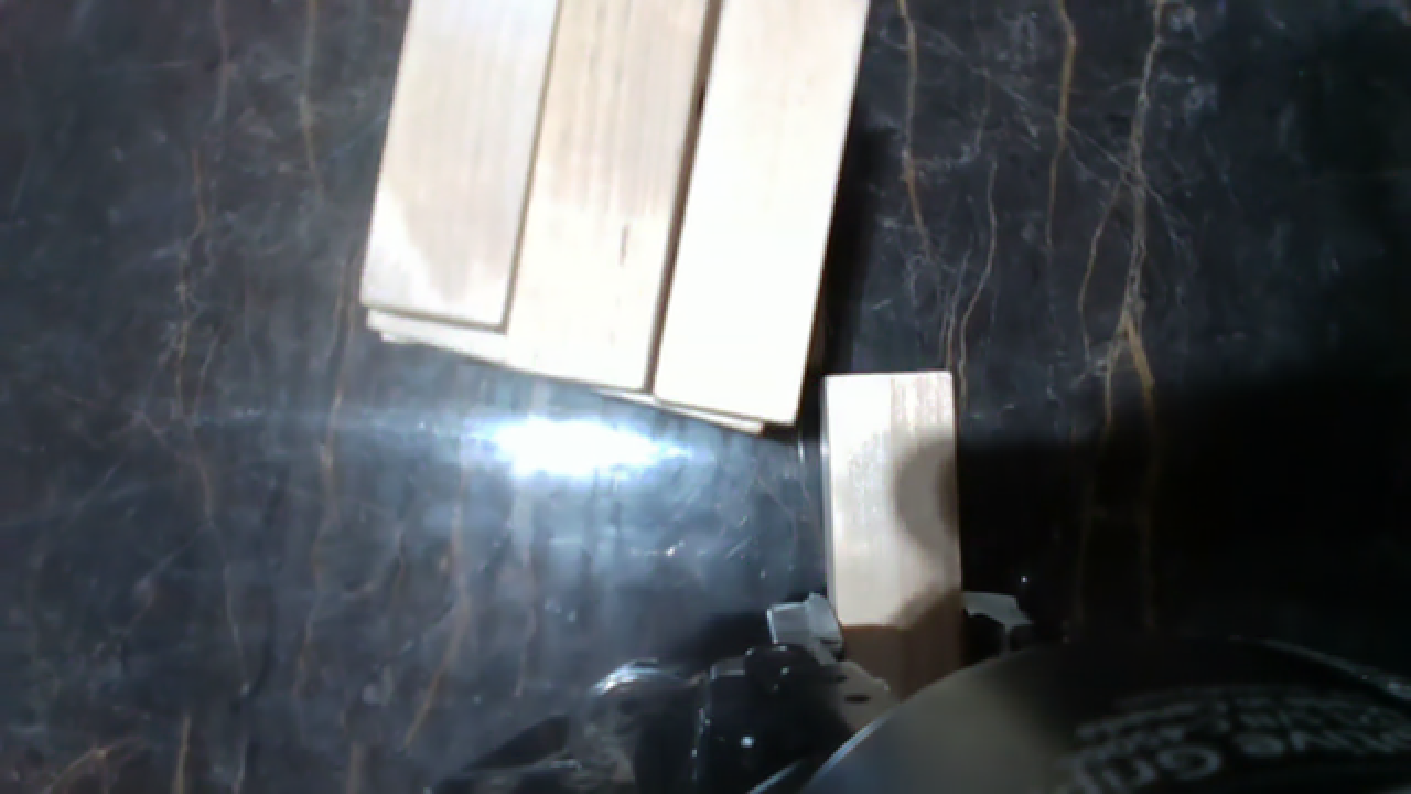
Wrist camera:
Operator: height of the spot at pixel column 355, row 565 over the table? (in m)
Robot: Its height is 0.000 metres.
